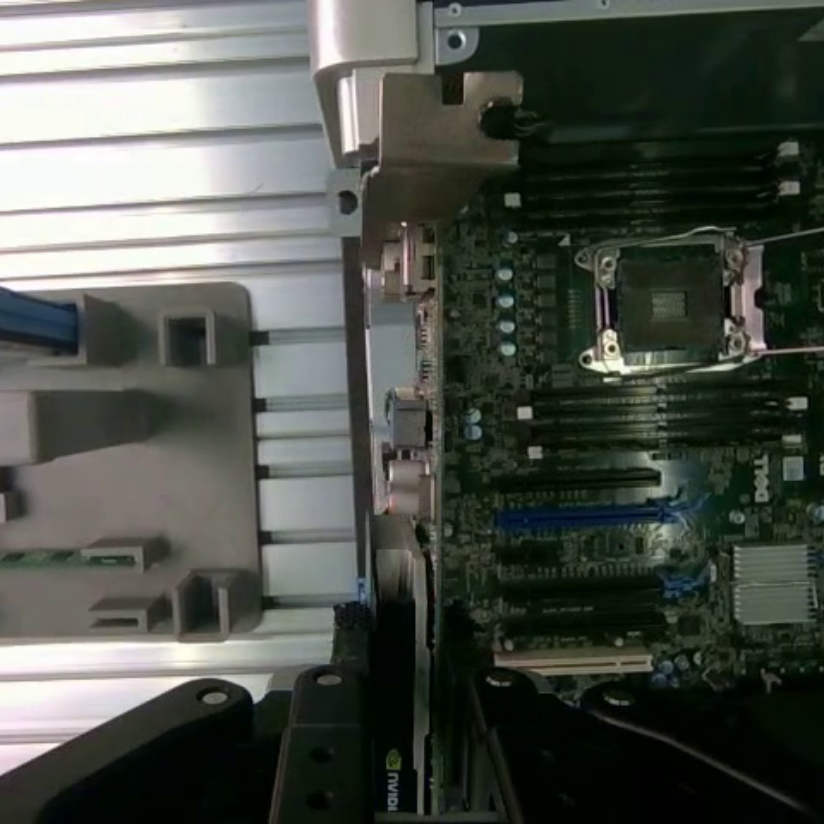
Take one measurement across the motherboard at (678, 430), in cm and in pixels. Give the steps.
Actual size ~ 30.4 cm
Opposite edges: (672, 144), (684, 687)
Apparent size = sqrt((684 - 672)**2 + (687 - 144)**2) = 543 px
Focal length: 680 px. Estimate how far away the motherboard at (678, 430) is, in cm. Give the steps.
Depth = focal length * actual size / apparent size = 680 * 30.4 / 543 = 38.1 cm
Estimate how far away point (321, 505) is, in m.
0.41
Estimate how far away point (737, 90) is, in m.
0.31
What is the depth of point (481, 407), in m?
0.38
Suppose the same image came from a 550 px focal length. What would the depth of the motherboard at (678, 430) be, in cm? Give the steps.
Depth = focal length * actual size / apparent size = 550 * 30.4 / 543 = 30.8 cm
